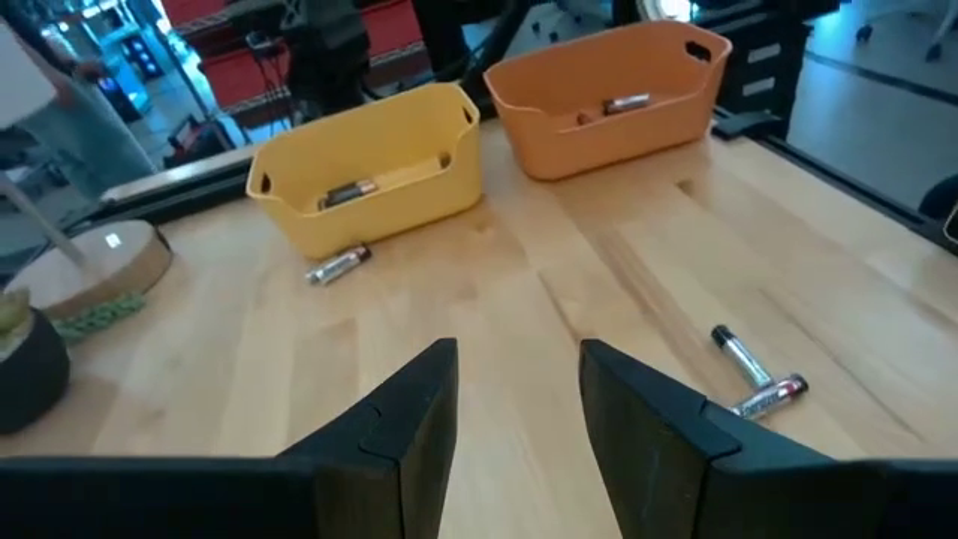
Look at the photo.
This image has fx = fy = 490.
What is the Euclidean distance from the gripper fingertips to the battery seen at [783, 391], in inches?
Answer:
7.9 in
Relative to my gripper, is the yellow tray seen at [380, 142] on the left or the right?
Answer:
left
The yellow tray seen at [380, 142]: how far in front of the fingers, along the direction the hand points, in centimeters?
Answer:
42.5 cm
